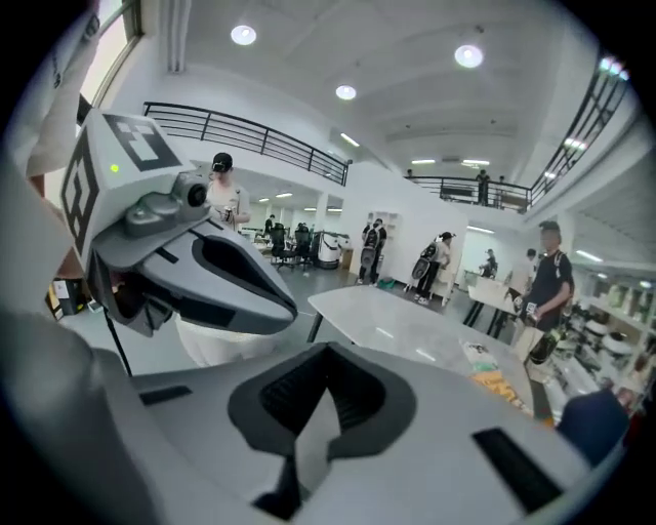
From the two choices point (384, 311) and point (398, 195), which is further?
point (398, 195)

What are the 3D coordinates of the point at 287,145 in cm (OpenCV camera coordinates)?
(-112.7, -310.1, 331.5)

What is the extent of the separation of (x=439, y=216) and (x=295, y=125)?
173.52 inches

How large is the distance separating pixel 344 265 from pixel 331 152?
3.84 metres

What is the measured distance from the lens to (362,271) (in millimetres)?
3510

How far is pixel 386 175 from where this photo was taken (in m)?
3.68

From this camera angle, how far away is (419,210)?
10.844 ft

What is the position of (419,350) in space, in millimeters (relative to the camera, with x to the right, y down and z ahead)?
(369, 356, 541)

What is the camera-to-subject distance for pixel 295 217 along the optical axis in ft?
20.68

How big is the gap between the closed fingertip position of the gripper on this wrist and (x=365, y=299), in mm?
917

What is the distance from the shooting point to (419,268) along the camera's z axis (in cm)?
288.6

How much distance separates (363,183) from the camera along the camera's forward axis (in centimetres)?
415.8

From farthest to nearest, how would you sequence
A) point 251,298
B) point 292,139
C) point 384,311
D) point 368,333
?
point 292,139
point 384,311
point 368,333
point 251,298

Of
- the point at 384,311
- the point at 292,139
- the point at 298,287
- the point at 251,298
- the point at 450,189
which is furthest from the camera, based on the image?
the point at 450,189

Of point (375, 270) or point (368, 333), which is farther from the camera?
point (375, 270)

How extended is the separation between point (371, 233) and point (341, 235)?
126.9 cm

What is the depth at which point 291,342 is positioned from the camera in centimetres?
145.1

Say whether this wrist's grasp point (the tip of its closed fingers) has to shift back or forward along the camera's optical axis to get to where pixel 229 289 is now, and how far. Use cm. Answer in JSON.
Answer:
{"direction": "back", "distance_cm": 3.2}

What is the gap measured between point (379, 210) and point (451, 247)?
203.2 centimetres

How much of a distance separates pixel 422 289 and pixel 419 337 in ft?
9.50

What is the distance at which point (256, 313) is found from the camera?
79 mm

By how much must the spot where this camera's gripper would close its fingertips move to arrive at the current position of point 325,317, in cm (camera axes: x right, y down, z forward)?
(-2.0, 20.2, 61.7)

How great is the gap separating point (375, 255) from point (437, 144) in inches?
203.45

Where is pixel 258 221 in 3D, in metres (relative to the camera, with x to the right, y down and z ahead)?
(-3.035, -1.800, 5.988)

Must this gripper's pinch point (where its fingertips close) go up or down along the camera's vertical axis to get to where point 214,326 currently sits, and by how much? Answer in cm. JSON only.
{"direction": "up", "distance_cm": 2.0}

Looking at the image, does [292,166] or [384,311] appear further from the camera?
[292,166]

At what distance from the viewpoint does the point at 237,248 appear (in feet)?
0.37
